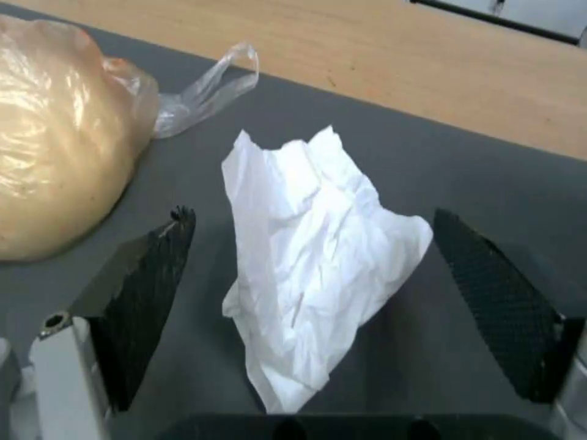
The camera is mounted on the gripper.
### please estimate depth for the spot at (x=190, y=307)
126 millimetres.

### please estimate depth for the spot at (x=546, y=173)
226 millimetres.

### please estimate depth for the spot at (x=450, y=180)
202 millimetres.

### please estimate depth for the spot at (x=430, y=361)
129 millimetres.

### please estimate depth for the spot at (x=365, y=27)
340 millimetres.

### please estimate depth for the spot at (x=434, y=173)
204 millimetres.

